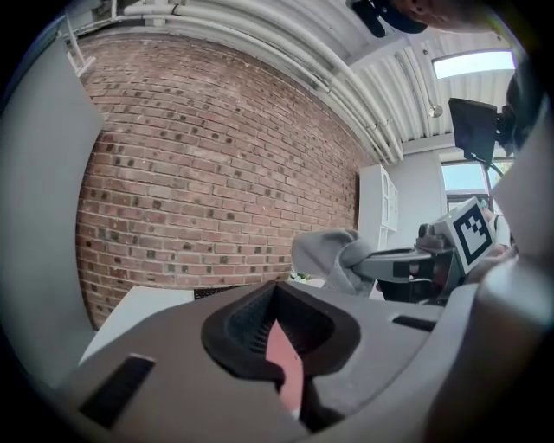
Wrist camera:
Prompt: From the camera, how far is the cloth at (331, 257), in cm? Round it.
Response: 17 cm.

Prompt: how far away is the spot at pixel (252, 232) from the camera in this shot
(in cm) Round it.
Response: 73 cm.

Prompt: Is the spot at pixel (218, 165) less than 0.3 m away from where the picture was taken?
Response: No.

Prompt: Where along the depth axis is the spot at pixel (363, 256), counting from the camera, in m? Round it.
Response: 0.15 m.

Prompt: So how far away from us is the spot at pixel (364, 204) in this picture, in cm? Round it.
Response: 126 cm.

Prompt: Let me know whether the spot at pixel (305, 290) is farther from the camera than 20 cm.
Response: No.

